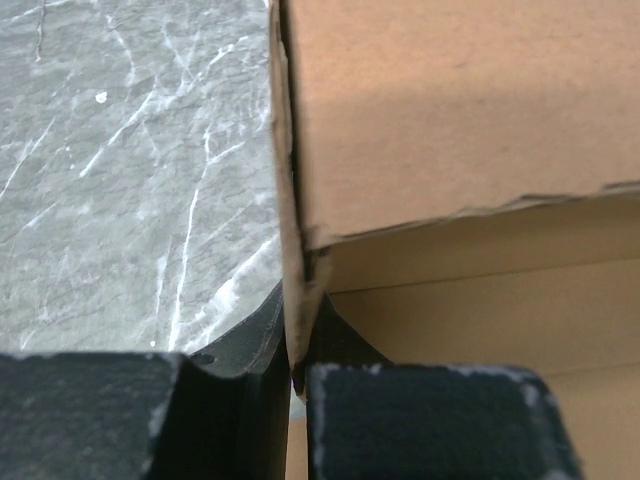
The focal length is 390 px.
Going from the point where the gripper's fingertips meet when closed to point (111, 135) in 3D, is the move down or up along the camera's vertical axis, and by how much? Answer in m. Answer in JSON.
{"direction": "up", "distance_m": 0.092}

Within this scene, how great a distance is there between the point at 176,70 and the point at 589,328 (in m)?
0.331

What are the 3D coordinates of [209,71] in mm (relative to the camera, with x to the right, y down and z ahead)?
(-84, -131, 298)

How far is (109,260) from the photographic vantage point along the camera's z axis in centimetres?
23.2

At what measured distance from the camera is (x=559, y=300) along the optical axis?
0.756 feet

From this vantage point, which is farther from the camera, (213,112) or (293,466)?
(213,112)

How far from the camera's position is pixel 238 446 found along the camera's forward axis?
2.48 inches

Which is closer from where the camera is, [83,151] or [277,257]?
[277,257]

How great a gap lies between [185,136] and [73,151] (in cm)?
7.5

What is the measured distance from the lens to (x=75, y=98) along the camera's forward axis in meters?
0.283

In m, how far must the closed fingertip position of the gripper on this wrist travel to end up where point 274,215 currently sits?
0.108

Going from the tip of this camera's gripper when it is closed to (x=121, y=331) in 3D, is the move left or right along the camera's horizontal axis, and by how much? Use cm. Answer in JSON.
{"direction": "left", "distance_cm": 10.3}

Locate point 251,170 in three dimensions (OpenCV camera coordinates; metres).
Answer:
(-0.045, -0.048, 0.262)

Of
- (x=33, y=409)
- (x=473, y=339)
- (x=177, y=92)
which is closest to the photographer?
(x=33, y=409)

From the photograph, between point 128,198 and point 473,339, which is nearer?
point 473,339

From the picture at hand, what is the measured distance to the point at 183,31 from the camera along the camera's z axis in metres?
0.315

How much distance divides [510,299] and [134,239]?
22.9 centimetres

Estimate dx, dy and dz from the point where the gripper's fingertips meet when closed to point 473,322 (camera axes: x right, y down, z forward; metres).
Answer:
(0.095, 0.028, 0.074)

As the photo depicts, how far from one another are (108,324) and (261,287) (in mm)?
87

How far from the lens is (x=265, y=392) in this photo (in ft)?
0.263

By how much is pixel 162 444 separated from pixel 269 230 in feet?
0.685

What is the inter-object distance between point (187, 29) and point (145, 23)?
0.118 feet

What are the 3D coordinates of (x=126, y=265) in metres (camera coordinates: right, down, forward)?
(-0.114, 0.014, 0.231)

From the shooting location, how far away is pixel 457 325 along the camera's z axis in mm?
222

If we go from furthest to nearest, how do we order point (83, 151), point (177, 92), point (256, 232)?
point (177, 92)
point (83, 151)
point (256, 232)

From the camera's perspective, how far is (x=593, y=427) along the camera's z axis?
0.683 feet

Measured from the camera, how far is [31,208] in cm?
24.5
